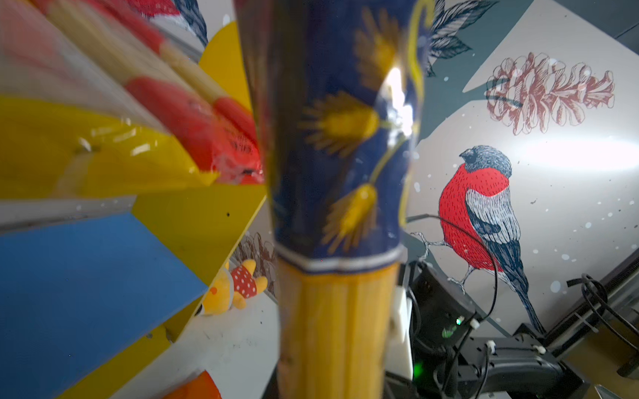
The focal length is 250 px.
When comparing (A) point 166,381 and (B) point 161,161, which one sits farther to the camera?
(A) point 166,381

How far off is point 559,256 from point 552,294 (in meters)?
0.088

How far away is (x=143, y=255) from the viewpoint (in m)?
0.415

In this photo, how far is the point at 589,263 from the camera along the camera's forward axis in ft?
1.836

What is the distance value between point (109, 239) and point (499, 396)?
2.097ft

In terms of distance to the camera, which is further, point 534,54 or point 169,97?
point 534,54

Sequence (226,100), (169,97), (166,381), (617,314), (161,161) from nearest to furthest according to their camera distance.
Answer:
(161,161) → (169,97) → (226,100) → (166,381) → (617,314)

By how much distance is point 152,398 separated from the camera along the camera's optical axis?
397 mm

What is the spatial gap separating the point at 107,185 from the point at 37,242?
14.52 inches

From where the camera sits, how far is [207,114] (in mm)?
166

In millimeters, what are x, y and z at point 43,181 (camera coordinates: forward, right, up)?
(85, -92, 5)

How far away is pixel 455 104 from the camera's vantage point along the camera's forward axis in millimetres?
594

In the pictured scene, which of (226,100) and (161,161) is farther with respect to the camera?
(226,100)

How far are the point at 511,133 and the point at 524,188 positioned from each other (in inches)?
4.84

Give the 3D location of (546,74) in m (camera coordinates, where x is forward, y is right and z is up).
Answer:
(0.535, 0.493, 0.255)

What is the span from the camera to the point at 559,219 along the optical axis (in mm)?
564

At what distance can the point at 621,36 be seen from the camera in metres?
0.493

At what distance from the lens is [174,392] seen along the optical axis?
390 millimetres

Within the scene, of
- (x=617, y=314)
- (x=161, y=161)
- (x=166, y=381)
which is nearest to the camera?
(x=161, y=161)

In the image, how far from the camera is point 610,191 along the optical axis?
20.96 inches

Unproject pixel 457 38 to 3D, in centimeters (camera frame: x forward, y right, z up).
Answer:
(57.6, 32.0, 34.8)

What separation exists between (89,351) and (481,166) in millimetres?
752

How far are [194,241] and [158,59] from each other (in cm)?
30.4
